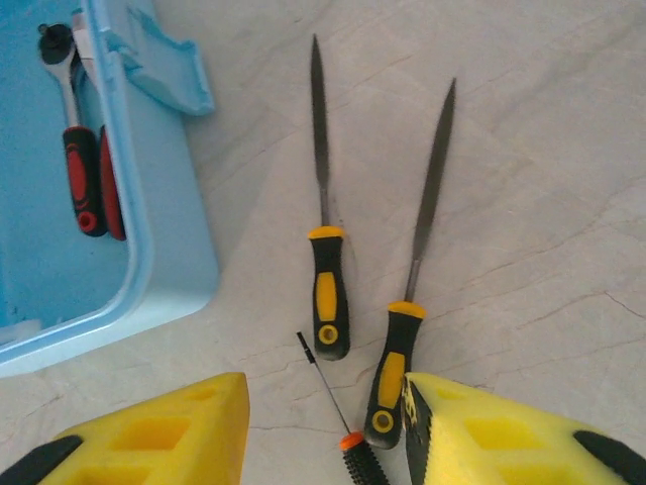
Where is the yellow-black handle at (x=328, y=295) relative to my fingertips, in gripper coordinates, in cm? 0.3 centimeters right, 2.7 centimeters down and 8.2 centimeters forward.
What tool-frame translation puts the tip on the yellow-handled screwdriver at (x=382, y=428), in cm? 2.4 centimeters right, 6.6 centimeters down and 4.3 centimeters forward.
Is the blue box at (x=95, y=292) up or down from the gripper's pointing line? Down.
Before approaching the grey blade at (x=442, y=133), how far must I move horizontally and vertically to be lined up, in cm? 5.9 centimeters right and 3.5 centimeters up.
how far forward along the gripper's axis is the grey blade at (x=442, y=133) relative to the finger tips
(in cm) Roughly 13.0 centimeters.
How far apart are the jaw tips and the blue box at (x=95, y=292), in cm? Roughly 18.4 centimeters.
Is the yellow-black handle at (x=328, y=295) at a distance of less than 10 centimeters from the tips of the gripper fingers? Yes.
